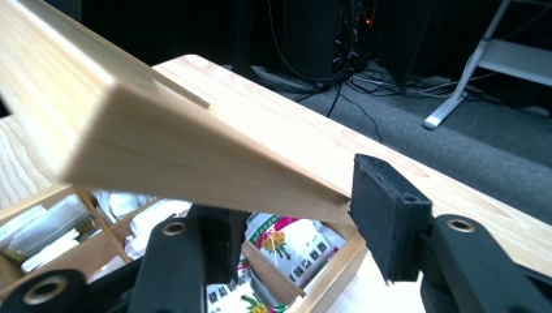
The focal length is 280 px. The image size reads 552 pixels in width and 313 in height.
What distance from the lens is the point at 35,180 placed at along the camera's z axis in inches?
13.78

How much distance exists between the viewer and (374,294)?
25.6cm

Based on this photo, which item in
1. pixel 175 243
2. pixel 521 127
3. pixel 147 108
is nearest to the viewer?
pixel 147 108

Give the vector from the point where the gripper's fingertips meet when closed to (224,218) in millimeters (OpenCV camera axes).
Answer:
(-22, 9, -40)

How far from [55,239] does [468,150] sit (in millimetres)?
1644

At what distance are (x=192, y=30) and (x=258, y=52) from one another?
416 mm

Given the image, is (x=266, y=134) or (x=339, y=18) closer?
(x=266, y=134)

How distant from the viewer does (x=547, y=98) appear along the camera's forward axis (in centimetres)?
160.4

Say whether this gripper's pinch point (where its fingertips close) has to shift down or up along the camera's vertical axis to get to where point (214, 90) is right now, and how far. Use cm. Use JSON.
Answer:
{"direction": "up", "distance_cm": 12.7}

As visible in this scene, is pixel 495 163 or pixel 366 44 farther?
pixel 366 44

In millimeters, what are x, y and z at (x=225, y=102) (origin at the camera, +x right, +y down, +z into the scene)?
(-86, -93, 490)

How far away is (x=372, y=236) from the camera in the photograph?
8.5cm

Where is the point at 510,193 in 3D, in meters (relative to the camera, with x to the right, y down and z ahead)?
(1.015, 0.161, 1.210)

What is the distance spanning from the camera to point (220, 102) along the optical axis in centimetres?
48.9

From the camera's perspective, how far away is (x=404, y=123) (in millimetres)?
1567

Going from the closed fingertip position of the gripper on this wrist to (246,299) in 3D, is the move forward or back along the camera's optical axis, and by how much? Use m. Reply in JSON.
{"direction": "forward", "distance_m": 0.086}

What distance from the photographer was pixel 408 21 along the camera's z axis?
4.911 feet

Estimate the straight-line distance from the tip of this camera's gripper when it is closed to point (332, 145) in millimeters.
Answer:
308

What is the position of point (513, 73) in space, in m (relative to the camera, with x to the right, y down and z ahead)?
(1.241, -0.430, 1.465)

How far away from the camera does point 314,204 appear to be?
0.310 ft

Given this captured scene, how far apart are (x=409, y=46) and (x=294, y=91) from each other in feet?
2.177

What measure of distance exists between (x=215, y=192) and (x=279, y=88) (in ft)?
5.589

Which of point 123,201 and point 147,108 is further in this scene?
point 123,201

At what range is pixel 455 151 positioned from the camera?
140.1cm

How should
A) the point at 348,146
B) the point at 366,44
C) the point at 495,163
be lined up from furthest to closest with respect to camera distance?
the point at 366,44 → the point at 495,163 → the point at 348,146

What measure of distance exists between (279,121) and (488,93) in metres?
1.873

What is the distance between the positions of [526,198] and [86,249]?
1.552 meters
